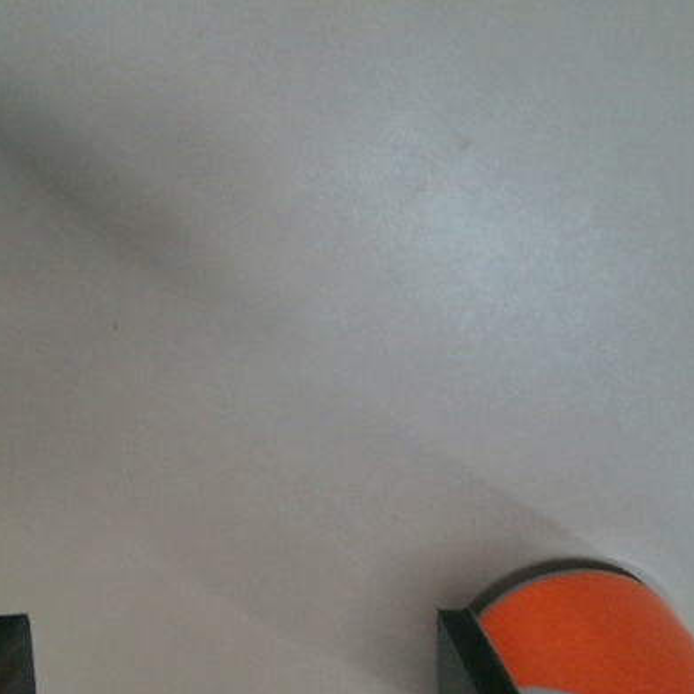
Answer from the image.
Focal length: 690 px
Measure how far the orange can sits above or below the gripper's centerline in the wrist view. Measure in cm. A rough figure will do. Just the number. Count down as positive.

15

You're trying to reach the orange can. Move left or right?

right

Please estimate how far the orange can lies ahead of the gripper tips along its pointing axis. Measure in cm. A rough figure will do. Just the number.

26

